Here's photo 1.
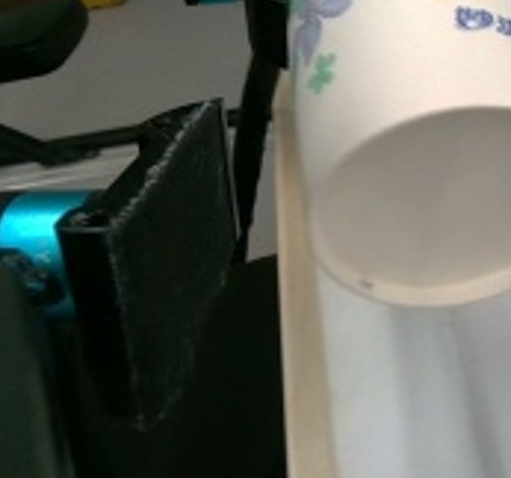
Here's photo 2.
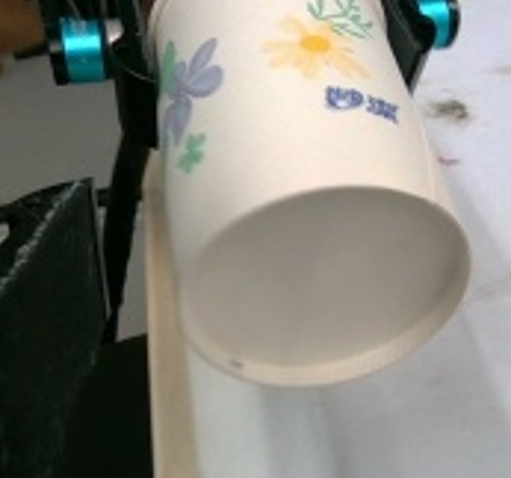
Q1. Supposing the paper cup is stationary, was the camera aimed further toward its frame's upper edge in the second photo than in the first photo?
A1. Yes.

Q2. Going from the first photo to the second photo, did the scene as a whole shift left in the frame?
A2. Yes.

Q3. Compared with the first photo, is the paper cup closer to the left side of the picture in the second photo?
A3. Yes.

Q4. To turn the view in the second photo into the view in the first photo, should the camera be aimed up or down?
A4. Down.

